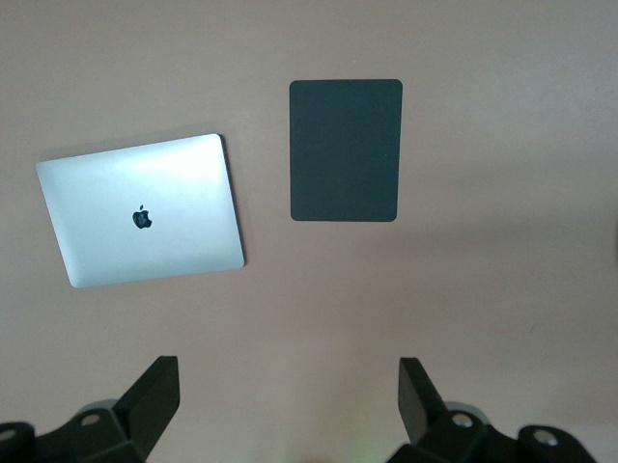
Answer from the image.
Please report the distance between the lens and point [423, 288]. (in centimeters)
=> About 60.3 cm.
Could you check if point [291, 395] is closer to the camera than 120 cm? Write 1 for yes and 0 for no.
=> 1
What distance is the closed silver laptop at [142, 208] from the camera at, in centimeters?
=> About 59.0 cm.
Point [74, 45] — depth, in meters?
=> About 0.551 m.
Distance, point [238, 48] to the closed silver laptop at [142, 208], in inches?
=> About 11.2 in.
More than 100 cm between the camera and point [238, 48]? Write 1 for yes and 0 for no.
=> 0
